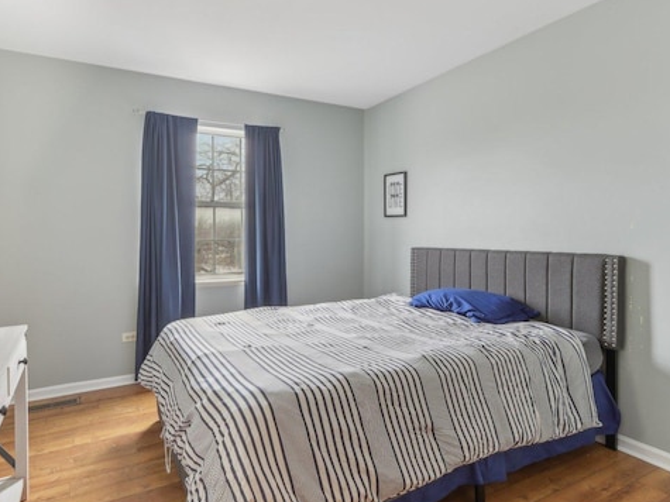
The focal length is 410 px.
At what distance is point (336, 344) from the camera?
85.4 inches

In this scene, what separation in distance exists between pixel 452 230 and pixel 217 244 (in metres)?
2.16

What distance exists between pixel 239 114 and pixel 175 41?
1.04 meters

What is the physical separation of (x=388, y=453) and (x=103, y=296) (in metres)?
2.72

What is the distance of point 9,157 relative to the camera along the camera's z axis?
2899mm

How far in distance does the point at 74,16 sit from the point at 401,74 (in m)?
2.49

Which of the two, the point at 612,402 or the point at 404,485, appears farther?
the point at 612,402

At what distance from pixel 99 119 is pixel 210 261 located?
1.53 meters

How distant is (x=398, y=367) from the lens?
1.79 m

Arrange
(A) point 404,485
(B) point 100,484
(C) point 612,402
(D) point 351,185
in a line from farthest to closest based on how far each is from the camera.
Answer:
(D) point 351,185, (C) point 612,402, (B) point 100,484, (A) point 404,485

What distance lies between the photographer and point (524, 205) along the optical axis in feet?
9.75

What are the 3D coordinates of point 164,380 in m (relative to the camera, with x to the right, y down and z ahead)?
(-0.95, 0.71, 2.23)

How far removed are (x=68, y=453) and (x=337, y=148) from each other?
3459 millimetres

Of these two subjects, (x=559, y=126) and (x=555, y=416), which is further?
(x=559, y=126)

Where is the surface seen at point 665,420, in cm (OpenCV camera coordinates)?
(178, 91, 234)

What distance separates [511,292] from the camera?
2949 mm

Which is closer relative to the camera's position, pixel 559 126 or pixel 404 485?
pixel 404 485

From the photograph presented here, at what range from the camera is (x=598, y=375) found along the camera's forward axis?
2452 millimetres

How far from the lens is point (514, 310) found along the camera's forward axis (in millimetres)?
2737

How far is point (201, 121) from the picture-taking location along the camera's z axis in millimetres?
3616

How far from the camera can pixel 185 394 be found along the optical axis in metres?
1.82

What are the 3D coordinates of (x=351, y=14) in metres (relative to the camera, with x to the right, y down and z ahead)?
(0.10, -1.50, 2.54)

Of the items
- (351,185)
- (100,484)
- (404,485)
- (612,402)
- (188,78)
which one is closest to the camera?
(404,485)
